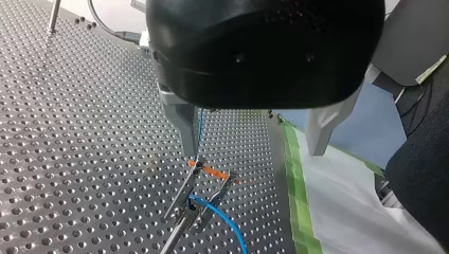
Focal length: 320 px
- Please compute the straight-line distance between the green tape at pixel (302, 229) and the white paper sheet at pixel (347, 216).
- Straight line: 16.9 cm.
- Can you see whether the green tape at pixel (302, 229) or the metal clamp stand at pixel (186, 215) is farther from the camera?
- It would be the green tape.
